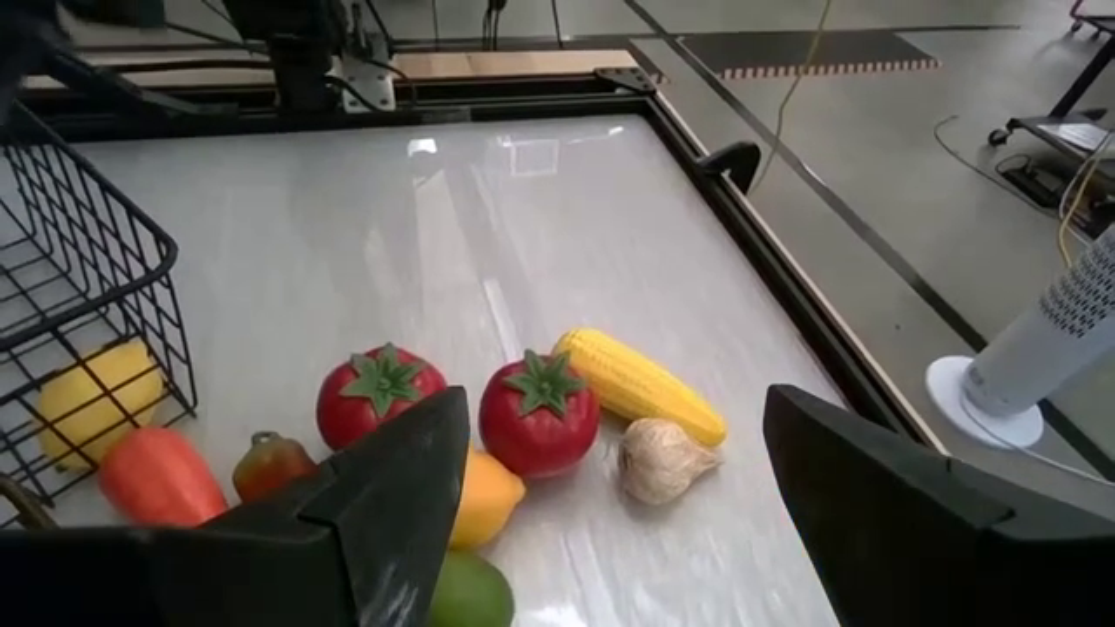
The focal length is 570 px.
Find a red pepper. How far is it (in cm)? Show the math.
Location: (276, 462)
Opposite edges: (234, 477), (299, 444)
Apparent size = sqrt((299 - 234)^2 + (477 - 444)^2) = 73 px
Real size ≈ 3.7 cm
Depth = focal length * real size / apparent size = 570 * 3.7 / 73 = 28.9 cm
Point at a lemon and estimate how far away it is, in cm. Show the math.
Location: (122, 364)
Opposite edges: (75, 368), (120, 438)
Apparent size = sqrt((120 - 75)^2 + (438 - 368)^2) = 83 px
Real size ≈ 4.3 cm
Depth = focal length * real size / apparent size = 570 * 4.3 / 83 = 29.5 cm
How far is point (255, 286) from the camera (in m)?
0.424
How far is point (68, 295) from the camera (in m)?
0.398
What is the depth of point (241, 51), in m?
0.649
